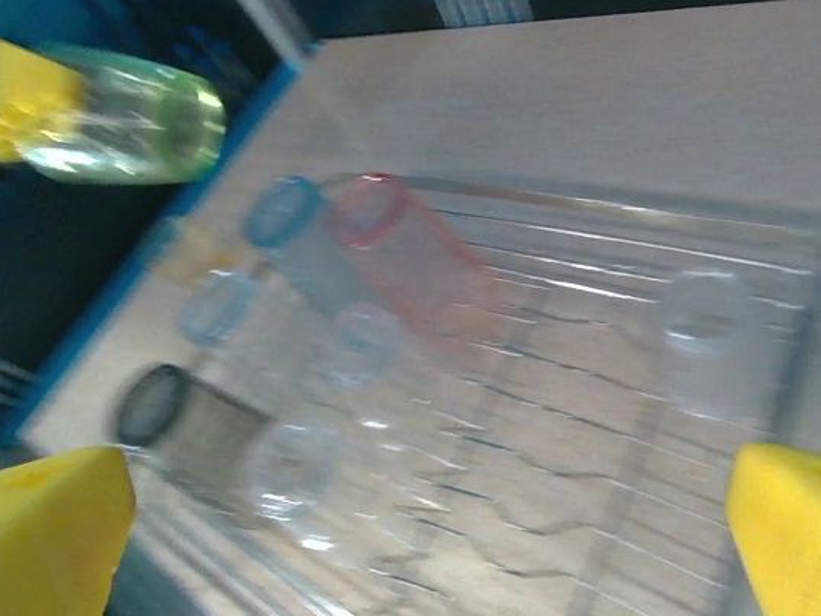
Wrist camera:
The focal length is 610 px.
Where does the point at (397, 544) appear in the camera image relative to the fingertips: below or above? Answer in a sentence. In the camera image, the point at (397, 544) is below the fingertips.
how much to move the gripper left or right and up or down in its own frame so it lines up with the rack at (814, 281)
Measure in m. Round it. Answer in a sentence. The alignment correction needed for the rack at (814, 281) in gripper coordinates is 0.27 m right and 0.13 m down.
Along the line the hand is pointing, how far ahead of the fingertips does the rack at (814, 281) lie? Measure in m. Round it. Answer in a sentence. To be level with the rack at (814, 281), the gripper must still advance 0.29 m.
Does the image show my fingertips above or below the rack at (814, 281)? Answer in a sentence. The fingertips appear below the rack at (814, 281) in the image.
